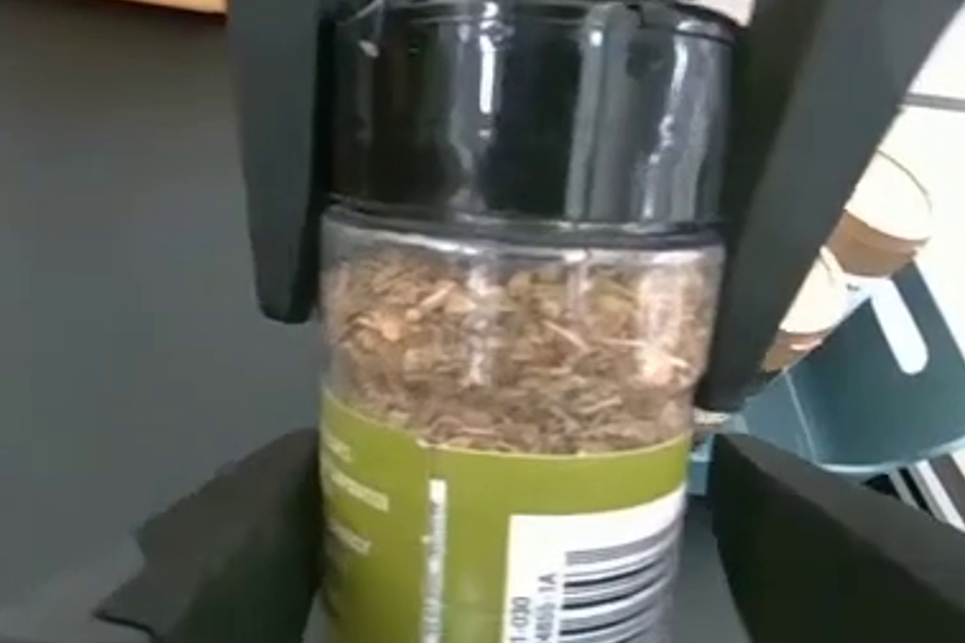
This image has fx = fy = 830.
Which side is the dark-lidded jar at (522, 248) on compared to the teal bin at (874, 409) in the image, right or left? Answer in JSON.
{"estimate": "left"}

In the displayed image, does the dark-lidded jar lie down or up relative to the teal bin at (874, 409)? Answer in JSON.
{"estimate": "up"}

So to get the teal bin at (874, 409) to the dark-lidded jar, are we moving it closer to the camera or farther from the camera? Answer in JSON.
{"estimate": "closer"}

